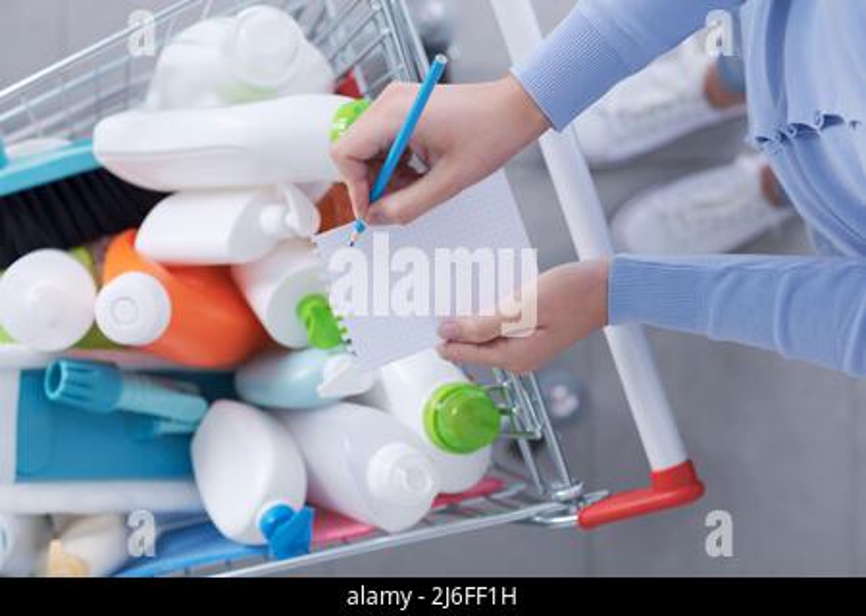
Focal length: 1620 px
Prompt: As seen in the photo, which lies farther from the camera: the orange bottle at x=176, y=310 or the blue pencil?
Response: The orange bottle

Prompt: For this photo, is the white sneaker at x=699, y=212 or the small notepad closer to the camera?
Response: The small notepad

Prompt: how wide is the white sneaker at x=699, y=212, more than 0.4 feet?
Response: Nope

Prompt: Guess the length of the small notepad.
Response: 0.5 feet

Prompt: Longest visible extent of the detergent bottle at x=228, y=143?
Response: 0.8 feet

